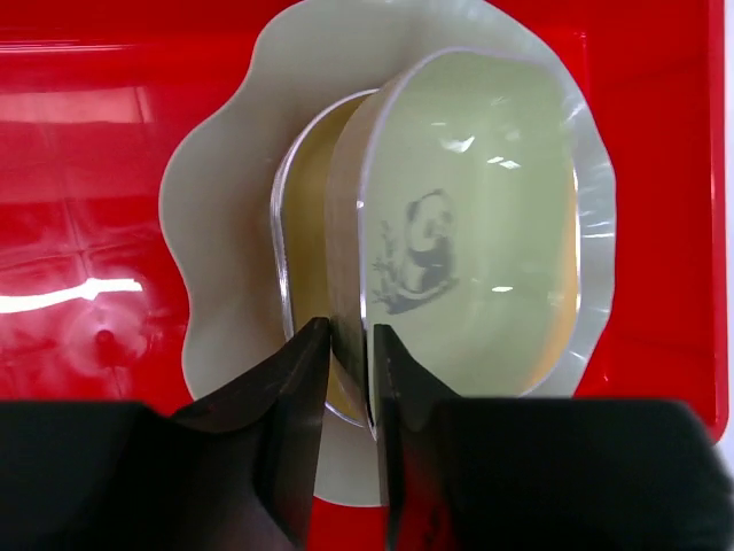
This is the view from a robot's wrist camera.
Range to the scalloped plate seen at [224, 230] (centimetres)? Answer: Maybe 16.4 cm.
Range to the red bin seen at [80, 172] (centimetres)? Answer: Maybe 19.5 cm.
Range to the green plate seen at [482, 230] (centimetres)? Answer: Maybe 22.2 cm.
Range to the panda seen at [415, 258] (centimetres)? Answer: Maybe 21.3 cm.
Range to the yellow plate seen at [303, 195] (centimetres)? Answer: Maybe 18.0 cm.
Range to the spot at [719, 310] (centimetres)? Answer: Maybe 26.4 cm.
